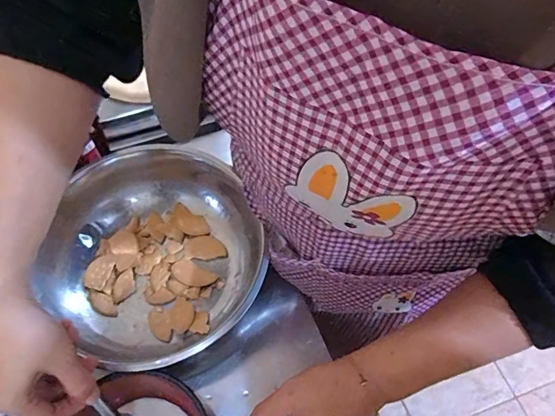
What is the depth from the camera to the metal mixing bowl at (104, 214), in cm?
48.4
